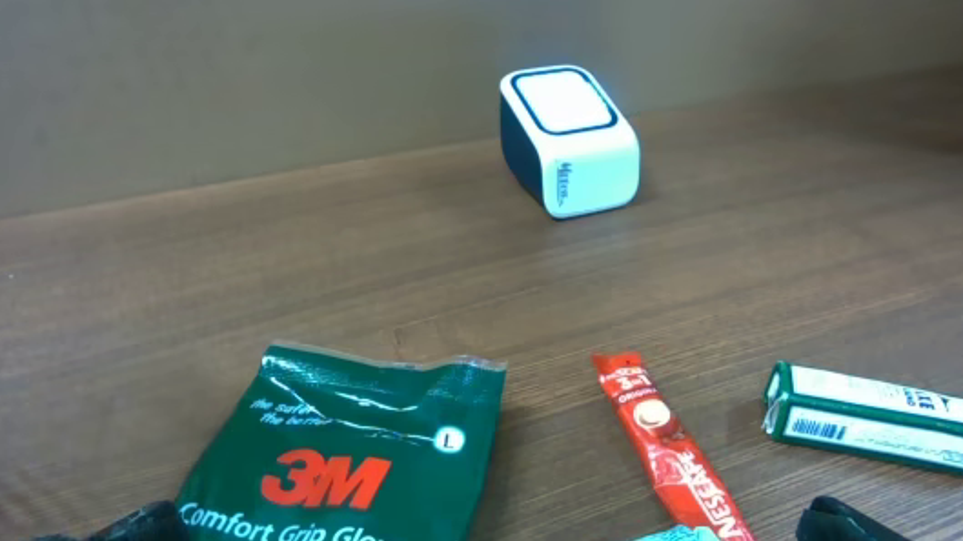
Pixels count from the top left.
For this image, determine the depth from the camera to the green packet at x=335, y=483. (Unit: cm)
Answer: 26.2 centimetres
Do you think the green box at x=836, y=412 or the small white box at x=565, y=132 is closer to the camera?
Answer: the green box
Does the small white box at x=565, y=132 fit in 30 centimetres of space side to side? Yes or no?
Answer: yes
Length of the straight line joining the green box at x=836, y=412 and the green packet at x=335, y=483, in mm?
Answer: 236 millimetres
